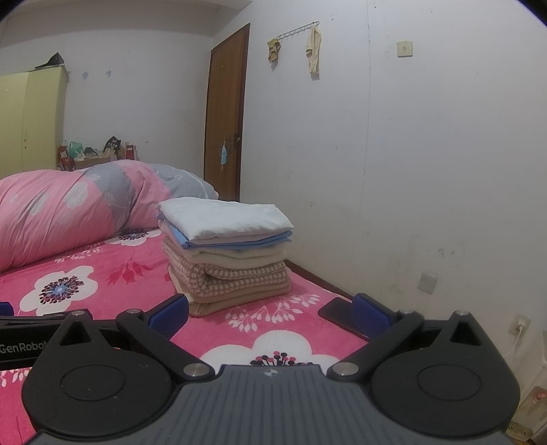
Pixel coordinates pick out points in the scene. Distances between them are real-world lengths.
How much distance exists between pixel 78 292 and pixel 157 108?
2402 millimetres

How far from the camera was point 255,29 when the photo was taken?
1.641m

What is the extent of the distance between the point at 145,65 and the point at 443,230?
9.524 ft

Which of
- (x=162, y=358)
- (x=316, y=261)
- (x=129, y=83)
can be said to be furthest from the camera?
(x=129, y=83)

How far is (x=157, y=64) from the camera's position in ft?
6.808

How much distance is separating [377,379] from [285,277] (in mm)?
491

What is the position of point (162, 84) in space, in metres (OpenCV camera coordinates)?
(-1.112, -1.609, 2.190)

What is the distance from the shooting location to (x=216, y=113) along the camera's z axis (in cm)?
232.1

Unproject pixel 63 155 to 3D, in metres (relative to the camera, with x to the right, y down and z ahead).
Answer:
(-1.924, -0.778, 1.750)

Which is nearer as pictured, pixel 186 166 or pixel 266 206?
pixel 266 206

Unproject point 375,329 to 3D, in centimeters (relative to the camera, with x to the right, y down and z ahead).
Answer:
(5.0, 4.2, 10.7)

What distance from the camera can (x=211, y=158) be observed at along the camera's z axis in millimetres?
2509

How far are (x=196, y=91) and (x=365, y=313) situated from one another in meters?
2.933

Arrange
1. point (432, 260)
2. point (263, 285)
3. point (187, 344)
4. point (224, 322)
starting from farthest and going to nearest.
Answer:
point (432, 260) → point (263, 285) → point (224, 322) → point (187, 344)

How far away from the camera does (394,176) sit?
1035mm

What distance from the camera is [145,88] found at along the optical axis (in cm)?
211.1

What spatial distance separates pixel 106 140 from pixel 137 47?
106.9 cm

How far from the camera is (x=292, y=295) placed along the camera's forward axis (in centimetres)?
55.1

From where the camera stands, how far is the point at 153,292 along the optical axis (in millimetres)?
548

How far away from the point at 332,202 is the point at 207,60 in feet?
7.544

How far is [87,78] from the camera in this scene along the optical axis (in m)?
1.726

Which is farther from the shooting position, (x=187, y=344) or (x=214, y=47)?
(x=214, y=47)

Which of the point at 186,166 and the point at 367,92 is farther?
the point at 186,166
